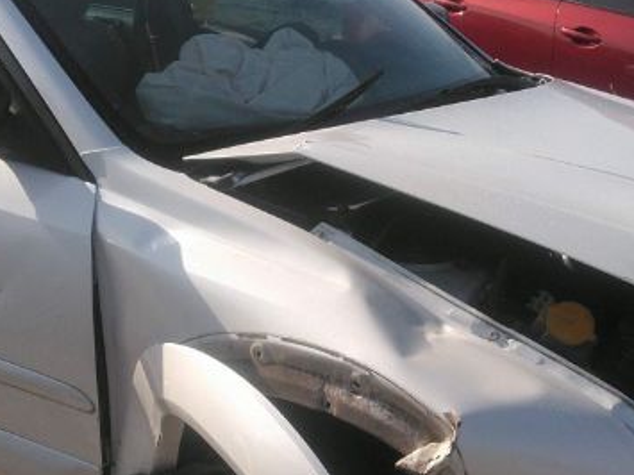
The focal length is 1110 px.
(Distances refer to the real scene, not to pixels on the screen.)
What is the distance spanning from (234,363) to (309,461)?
0.26 m

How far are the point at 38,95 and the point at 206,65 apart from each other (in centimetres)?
47

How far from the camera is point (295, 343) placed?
5.97 feet

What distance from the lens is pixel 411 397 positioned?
5.46ft

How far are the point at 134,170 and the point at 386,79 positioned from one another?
86 cm

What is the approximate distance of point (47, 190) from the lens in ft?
7.19

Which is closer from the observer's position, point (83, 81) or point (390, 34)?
point (83, 81)

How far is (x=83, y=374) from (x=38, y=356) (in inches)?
4.6

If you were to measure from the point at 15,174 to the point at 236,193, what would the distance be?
1.54 feet

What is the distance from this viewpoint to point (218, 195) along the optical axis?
210 cm

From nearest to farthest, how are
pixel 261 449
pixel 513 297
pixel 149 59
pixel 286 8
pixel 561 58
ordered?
pixel 261 449
pixel 513 297
pixel 149 59
pixel 286 8
pixel 561 58

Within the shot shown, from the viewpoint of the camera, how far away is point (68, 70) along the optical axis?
90.6 inches

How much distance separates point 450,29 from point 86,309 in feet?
5.47

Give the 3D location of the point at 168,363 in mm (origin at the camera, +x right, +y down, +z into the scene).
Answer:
(-266, 226, 1981)

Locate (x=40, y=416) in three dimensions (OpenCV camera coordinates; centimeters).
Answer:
(-57, 37, 226)

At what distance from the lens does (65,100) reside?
225cm

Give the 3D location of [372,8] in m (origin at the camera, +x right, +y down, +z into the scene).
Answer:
(0.15, -0.63, 3.10)

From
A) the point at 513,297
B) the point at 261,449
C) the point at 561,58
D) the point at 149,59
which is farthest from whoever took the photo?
the point at 561,58

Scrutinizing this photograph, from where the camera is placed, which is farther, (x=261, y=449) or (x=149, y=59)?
(x=149, y=59)

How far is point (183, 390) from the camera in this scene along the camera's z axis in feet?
6.35

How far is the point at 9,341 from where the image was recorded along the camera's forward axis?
2.25 metres

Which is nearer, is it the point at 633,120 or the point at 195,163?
the point at 195,163

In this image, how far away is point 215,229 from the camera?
6.67 ft
